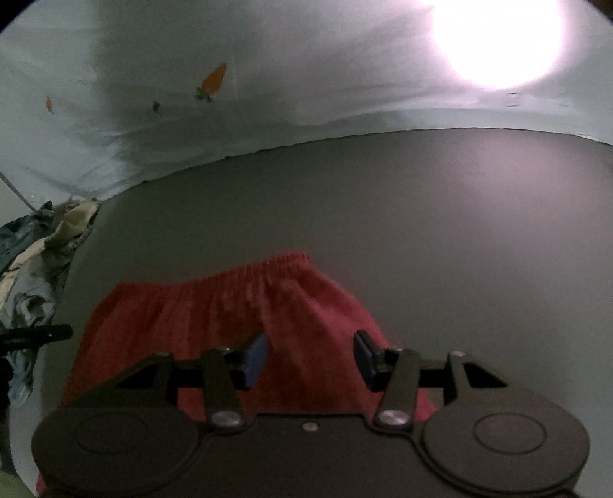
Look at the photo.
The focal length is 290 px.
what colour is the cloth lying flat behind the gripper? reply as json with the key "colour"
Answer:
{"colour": "red"}
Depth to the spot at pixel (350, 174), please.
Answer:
34.8 centimetres
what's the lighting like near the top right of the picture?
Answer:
very bright, blown-out glare
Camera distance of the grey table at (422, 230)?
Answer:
27.1 centimetres
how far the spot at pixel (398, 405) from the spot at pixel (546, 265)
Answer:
25.4 centimetres
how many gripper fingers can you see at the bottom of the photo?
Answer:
there are two gripper fingers.
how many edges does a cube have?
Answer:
a cube has twelve edges.
